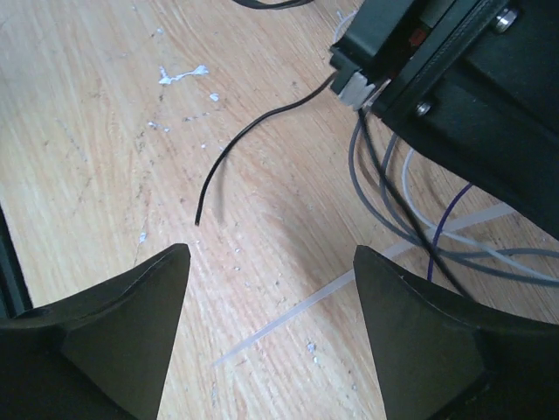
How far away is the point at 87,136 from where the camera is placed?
0.264 metres

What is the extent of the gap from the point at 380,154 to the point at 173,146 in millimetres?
138

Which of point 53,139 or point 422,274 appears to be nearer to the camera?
point 422,274

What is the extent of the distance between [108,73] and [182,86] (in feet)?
0.234

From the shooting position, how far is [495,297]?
165mm

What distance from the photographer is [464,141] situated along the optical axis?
11.0cm

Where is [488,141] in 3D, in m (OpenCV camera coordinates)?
(0.065, -0.022, 0.107)

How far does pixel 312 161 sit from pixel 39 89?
25.0 cm

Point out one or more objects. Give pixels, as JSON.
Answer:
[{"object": "translucent zip-tie strap", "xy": [320, 297]}]

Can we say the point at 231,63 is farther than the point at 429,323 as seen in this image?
Yes

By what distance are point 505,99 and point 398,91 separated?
3.0 cm

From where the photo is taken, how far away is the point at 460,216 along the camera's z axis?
17.4cm

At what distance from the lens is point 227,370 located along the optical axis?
20.5 centimetres

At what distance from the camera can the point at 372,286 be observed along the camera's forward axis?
124 mm

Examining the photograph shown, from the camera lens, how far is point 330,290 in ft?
0.627

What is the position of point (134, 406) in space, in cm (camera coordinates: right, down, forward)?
(-4.1, 5.4, 9.5)

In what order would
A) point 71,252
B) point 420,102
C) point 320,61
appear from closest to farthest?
point 420,102
point 320,61
point 71,252

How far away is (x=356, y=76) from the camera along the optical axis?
8.9 centimetres
